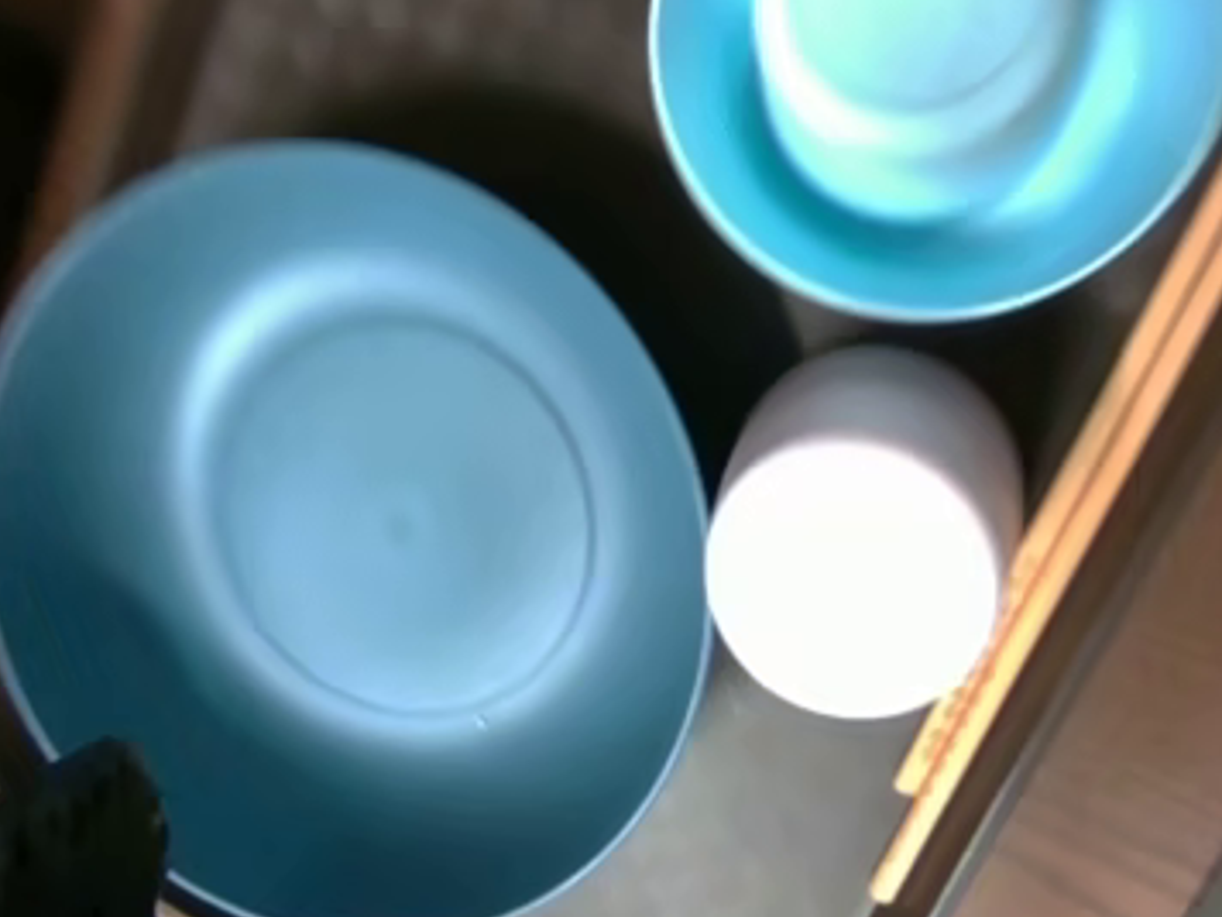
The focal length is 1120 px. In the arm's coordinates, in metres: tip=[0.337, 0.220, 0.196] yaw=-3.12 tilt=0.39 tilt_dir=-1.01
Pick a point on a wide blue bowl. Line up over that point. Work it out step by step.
Wide blue bowl: pixel (338, 527)
Where the gripper would land: (815, 548)
Offset right in the image ≈ -0.145 m
Offset up in the image ≈ -0.018 m
Image right, in the arm's axes = (cos(yaw), sin(yaw)) = (cos(-3.12), sin(-3.12)) = (-1.000, -0.022)
Image up, in the arm's axes = (-sin(yaw), cos(yaw)) = (0.022, -1.000)
Move = offset right × image right + offset up × image up = -0.145 × (-1.000, -0.022) + (-0.018) × (0.022, -1.000) = (0.145, 0.021) m
Goal = tip + move = (0.337, 0.220) + (0.145, 0.021) = (0.482, 0.241) m
Distance to move = √(0.145² + 0.021²) = 0.147 m
Lined up before the move (within 0.02 m)? 0.147 ≥ 0.02, so no
